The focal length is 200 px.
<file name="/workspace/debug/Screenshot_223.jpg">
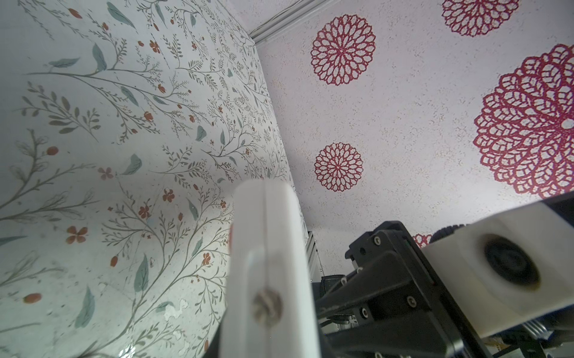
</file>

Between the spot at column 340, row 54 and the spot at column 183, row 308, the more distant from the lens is the spot at column 340, row 54.
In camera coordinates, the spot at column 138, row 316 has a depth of 0.185 metres.
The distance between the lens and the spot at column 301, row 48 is 0.739 metres.
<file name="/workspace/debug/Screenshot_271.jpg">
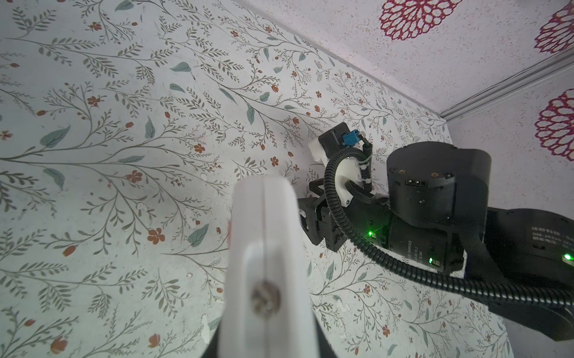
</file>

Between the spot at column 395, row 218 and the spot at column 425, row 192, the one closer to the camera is the spot at column 425, row 192.
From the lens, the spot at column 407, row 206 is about 0.178 metres away.
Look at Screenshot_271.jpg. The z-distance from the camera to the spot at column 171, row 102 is 0.305 metres.
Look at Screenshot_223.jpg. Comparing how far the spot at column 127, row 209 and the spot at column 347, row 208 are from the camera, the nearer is the spot at column 127, row 209.
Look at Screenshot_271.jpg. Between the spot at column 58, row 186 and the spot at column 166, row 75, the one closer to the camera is the spot at column 58, row 186.
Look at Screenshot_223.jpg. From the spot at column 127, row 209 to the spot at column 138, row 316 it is 0.094 metres.
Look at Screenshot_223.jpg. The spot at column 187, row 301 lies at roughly 0.234 metres from the camera.
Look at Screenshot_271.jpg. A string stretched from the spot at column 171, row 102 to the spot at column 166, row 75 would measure 0.045 metres.
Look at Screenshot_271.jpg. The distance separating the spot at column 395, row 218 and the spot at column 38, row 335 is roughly 0.364 metres.
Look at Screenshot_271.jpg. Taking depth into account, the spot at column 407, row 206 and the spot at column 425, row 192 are 0.021 metres apart.
